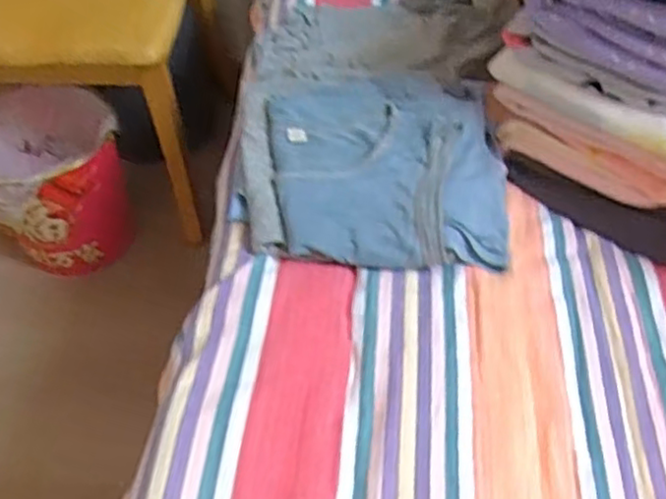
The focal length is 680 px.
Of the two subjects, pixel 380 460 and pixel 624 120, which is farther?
pixel 624 120

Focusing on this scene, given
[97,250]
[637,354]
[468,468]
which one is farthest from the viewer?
[97,250]

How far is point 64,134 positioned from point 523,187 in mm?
864

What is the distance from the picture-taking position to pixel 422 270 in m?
0.639

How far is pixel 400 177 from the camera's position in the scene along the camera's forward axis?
26.34 inches

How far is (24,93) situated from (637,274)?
3.247ft

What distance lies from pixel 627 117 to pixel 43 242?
0.888 meters

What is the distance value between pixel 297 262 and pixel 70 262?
0.670 metres

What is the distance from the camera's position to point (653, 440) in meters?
0.536

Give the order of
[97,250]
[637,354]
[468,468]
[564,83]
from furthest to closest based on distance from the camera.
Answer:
[97,250]
[564,83]
[637,354]
[468,468]

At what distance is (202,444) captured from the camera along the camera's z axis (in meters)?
0.522

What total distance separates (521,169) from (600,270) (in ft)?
0.483

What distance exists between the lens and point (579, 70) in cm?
63.3

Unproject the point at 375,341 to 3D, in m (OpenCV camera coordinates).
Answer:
(0.037, 0.080, 0.590)

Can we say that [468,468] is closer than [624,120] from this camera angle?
Yes

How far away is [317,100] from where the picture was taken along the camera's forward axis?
2.437 ft

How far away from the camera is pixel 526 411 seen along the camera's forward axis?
0.550 m

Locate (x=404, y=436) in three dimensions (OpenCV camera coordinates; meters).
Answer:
(0.057, 0.149, 0.535)

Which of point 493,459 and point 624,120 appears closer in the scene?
point 493,459

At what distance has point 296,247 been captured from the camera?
2.057ft

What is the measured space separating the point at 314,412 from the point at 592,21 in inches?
16.78

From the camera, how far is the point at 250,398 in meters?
0.550

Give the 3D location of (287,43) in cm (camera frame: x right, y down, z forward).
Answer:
(-5.6, -25.7, 85.3)
